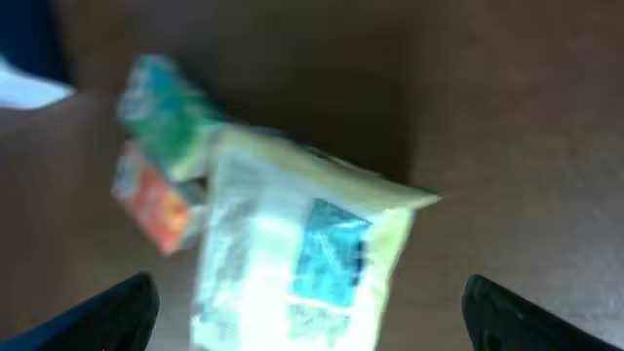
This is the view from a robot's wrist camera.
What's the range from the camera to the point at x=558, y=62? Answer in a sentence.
The distance between the camera and the point at x=558, y=62 comes out to 0.140 meters.
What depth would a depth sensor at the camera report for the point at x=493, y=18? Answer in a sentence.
In this image, the depth of the point at x=493, y=18 is roughly 0.148 meters.
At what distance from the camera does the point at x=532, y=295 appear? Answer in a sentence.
The distance between the camera and the point at x=532, y=295 comes out to 0.158 meters.
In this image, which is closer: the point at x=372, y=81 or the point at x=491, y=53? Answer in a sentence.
Between the point at x=491, y=53 and the point at x=372, y=81, the nearer to the camera turns out to be the point at x=491, y=53.
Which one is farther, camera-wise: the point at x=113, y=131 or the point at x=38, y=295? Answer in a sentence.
Looking at the point at x=113, y=131 and the point at x=38, y=295, the one further back is the point at x=38, y=295.
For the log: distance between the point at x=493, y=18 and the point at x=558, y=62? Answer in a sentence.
The segment joining the point at x=493, y=18 and the point at x=558, y=62 has a length of 0.035 meters.
